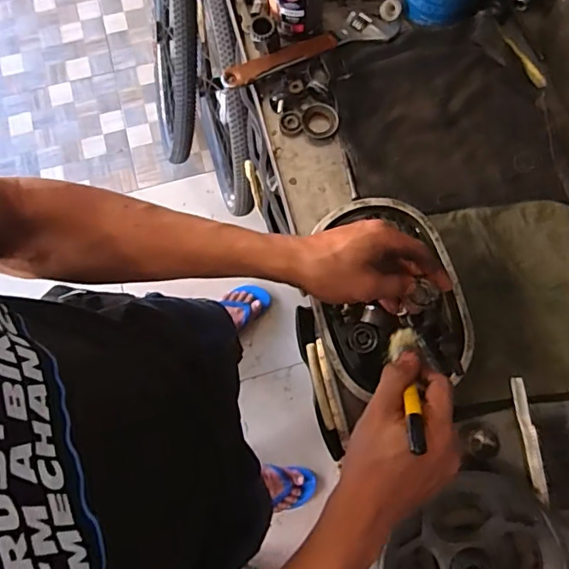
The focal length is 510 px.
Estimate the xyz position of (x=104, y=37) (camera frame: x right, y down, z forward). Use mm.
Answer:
(-559, -784, 1570)

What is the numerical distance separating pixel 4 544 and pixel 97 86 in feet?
5.159

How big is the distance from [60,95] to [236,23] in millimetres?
1125

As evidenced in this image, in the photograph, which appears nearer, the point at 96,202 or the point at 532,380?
the point at 96,202

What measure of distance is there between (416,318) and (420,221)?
107 mm

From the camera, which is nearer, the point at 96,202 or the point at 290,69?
the point at 96,202

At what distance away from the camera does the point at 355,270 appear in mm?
420

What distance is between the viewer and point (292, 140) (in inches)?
24.03

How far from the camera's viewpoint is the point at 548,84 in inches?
23.29

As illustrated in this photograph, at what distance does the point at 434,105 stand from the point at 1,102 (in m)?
1.437

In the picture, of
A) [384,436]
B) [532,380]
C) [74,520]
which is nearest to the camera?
[74,520]

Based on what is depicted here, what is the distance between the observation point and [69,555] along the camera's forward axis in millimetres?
255

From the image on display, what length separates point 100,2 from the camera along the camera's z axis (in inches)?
61.70

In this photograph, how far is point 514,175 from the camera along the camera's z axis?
0.580 m

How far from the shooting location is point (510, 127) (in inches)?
23.01

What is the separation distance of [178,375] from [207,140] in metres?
1.134

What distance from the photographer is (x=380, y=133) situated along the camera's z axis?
592 mm

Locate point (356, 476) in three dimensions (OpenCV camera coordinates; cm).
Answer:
(5.7, 14.3, 40.1)

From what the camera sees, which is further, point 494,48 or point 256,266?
point 494,48

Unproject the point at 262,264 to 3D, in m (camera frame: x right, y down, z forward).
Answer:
(-0.016, -0.019, 0.425)

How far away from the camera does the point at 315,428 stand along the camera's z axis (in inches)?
53.73

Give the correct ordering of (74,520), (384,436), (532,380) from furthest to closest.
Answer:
1. (532,380)
2. (384,436)
3. (74,520)

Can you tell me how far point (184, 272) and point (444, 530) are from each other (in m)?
0.352
